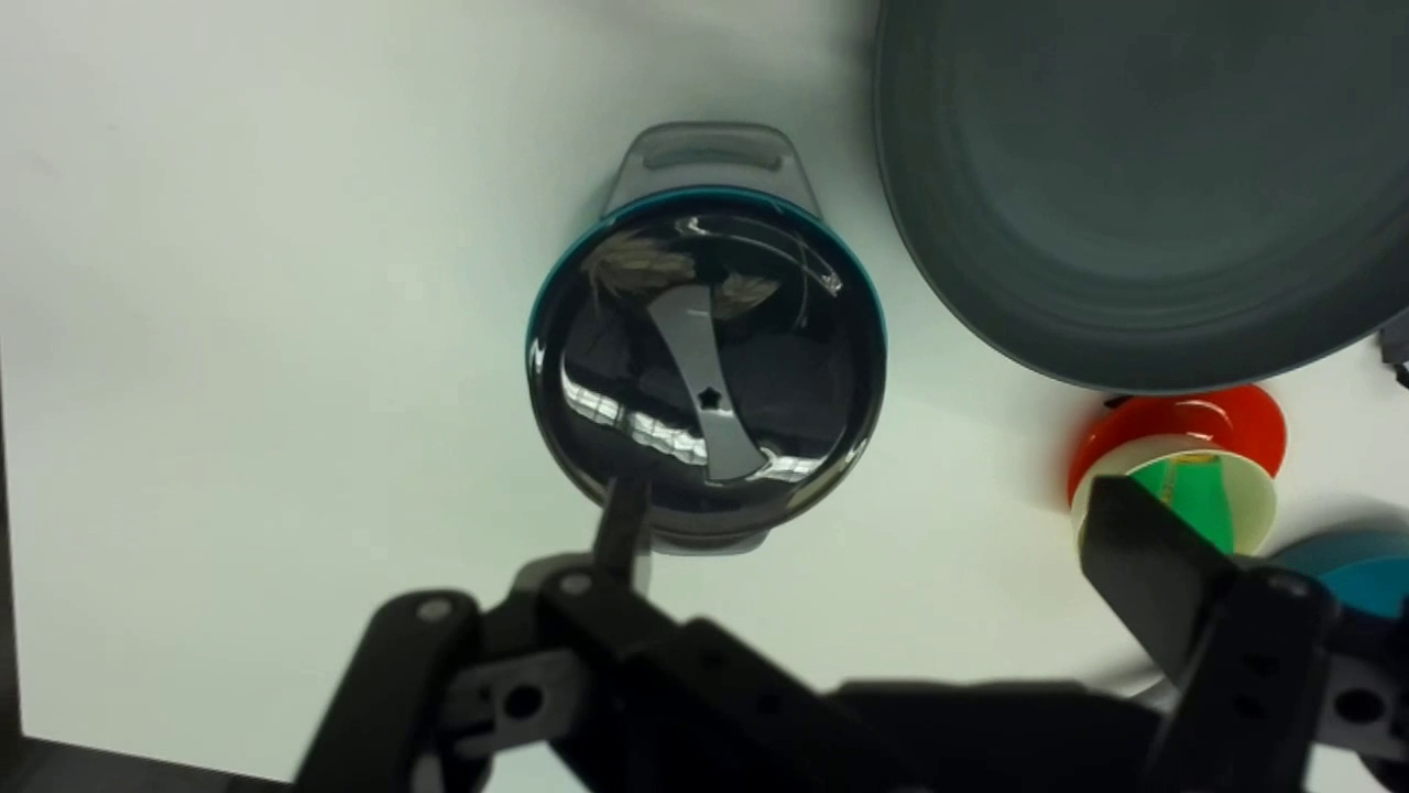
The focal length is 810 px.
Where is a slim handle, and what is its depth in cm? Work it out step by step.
Location: (697, 358)
Edges: (674, 288), (742, 478)
Apparent size = √((742 − 674)² + (478 − 288)²) = 202 px
Real size ≈ 6.6 cm
Distance from the camera = focal length × real size ÷ apparent size = 810 × 6.6 ÷ 202 = 26.5 cm
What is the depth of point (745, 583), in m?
0.41
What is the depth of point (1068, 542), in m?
0.40
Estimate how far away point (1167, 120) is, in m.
0.30
